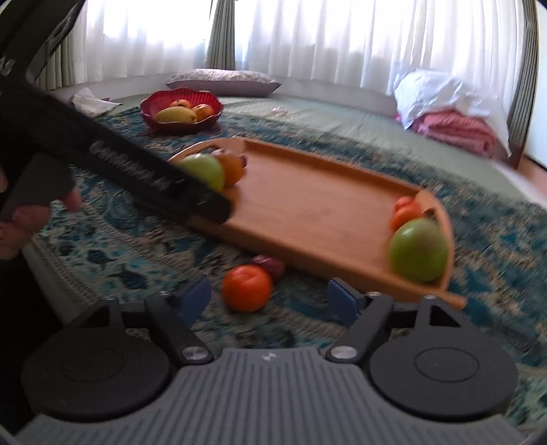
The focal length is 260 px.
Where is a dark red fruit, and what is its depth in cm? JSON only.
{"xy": [270, 265], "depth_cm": 20.3}
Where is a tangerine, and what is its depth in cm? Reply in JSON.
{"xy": [247, 288], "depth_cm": 17.4}
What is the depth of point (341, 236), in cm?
26.6
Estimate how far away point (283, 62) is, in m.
1.601
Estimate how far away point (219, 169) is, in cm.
27.3
